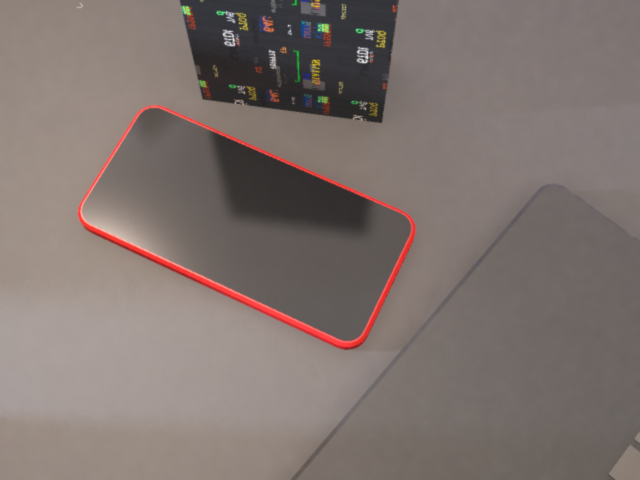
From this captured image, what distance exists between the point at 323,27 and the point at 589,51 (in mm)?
160

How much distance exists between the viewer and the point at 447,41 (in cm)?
47.5

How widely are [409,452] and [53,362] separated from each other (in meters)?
0.162

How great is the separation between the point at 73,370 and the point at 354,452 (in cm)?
13.0

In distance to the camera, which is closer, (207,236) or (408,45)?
(207,236)

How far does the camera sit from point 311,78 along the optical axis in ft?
1.402

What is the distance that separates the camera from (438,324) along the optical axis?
407mm

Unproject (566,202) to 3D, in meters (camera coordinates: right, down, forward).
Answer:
(0.114, -0.017, 0.429)

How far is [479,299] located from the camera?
1.349 ft

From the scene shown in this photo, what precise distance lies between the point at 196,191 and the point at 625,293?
7.91 inches

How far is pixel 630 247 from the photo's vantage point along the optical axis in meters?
0.420

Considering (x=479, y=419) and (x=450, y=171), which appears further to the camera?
(x=450, y=171)

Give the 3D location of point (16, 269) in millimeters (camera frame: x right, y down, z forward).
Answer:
(-141, 14, 429)

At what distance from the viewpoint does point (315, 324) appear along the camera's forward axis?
0.411 m

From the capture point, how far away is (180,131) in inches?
17.57

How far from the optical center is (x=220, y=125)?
1.499 ft

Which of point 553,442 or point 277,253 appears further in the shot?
point 277,253
